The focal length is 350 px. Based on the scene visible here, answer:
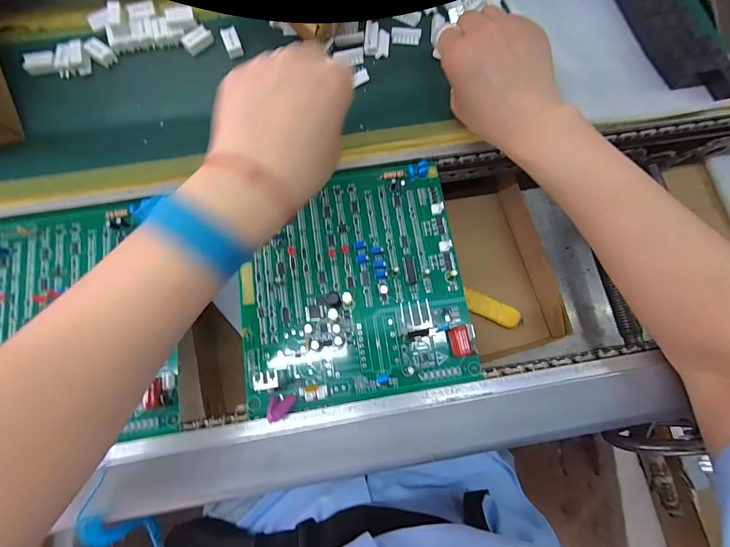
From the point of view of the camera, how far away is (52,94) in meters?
0.322

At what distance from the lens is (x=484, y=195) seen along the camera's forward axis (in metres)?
0.427

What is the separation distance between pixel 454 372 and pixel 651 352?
149 millimetres

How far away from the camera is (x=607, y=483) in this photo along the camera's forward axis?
50.1cm

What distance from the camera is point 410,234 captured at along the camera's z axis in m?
0.297

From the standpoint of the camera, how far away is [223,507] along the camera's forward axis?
0.388 metres

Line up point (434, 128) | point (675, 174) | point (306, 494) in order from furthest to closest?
point (675, 174) → point (306, 494) → point (434, 128)

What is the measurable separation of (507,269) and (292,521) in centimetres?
34.2

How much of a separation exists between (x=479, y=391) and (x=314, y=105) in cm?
22.0

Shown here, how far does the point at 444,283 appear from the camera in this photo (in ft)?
0.945

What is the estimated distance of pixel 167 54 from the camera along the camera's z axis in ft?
1.098

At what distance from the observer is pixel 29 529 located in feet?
0.489

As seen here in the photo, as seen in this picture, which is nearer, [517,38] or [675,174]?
[517,38]

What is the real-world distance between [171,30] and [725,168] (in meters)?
0.643

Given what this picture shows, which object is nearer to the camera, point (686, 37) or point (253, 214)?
point (253, 214)

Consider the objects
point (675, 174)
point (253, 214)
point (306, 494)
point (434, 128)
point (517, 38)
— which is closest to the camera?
point (253, 214)

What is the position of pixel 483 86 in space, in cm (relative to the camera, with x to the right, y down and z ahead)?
(8.5, -13.4, 25.4)

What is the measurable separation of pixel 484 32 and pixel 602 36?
0.168 metres

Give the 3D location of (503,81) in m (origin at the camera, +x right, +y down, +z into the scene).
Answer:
(0.097, -0.135, 0.249)

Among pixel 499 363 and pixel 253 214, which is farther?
pixel 499 363

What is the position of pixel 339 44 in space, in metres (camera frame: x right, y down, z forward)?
(-0.024, -0.216, 0.333)

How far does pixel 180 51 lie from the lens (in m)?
0.336

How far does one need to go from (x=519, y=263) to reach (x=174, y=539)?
481mm
